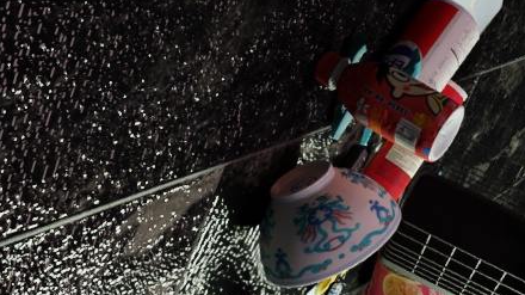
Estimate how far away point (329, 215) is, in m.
1.007
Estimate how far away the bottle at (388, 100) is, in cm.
99.2
